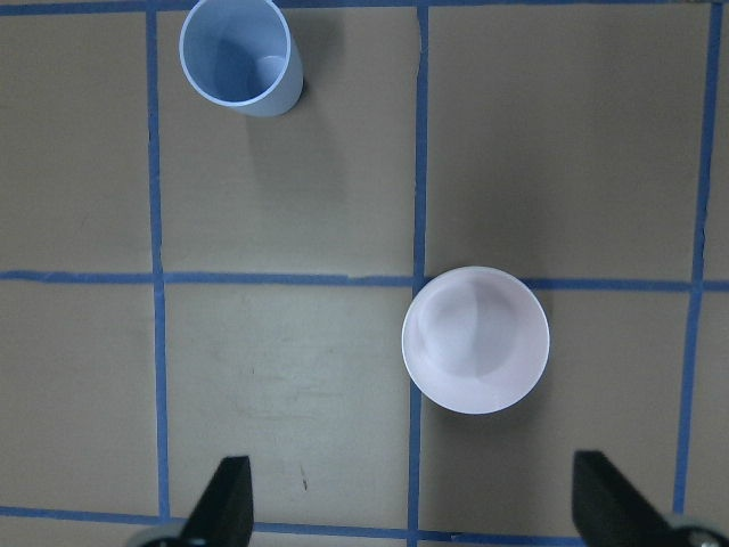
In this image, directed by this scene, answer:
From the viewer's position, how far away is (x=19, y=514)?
1.747ft

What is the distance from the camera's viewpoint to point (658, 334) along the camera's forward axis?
465 millimetres

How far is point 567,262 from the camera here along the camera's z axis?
463 millimetres

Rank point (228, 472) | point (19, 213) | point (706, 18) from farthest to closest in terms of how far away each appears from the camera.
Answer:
point (19, 213)
point (706, 18)
point (228, 472)

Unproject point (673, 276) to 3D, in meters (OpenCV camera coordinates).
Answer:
(0.259, 0.004, 0.458)

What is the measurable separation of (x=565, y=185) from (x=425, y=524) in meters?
0.336

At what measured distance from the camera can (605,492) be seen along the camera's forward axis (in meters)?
0.118

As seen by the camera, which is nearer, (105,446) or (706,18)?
(706,18)

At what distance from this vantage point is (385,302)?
478mm

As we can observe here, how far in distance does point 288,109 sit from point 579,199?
26.1 cm

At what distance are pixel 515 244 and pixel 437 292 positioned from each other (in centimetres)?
7.9

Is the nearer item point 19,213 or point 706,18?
point 706,18

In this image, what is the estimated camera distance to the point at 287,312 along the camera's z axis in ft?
1.593

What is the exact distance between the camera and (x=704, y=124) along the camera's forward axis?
43.9 cm

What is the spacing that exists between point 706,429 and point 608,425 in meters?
0.086

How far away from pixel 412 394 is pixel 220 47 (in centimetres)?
33.9

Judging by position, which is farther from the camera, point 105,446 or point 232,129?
point 105,446

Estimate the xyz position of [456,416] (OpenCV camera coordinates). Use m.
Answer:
(0.075, 0.132, 0.488)

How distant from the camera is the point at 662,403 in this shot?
0.474m

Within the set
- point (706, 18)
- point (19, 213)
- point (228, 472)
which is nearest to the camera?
point (228, 472)

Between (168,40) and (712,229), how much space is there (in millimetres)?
493

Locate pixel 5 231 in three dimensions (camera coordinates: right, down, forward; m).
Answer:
(-0.343, -0.037, 0.493)

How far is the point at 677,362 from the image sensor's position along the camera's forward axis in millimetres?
468
